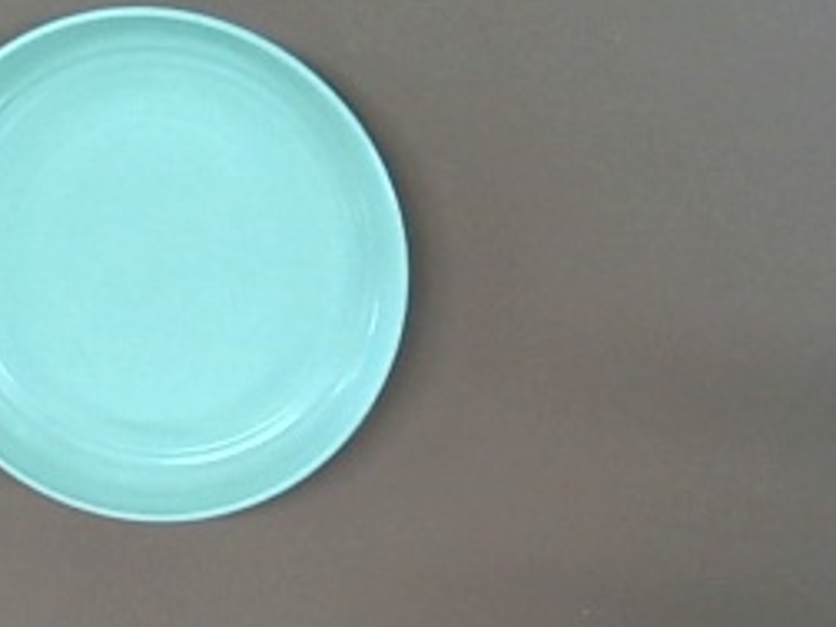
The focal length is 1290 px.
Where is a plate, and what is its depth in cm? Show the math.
Pixel: (154, 243)
Opposite edges: (150, 8), (150, 519)
Size in pixels = 519 − 8 = 511 px
Actual size ≈ 20.0 cm
Depth = focal length × actual size / size in pixels = 1290 × 20.0 / 511 = 50.5 cm
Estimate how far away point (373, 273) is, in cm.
49.9
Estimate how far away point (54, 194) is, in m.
0.503
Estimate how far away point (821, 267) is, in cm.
50.2
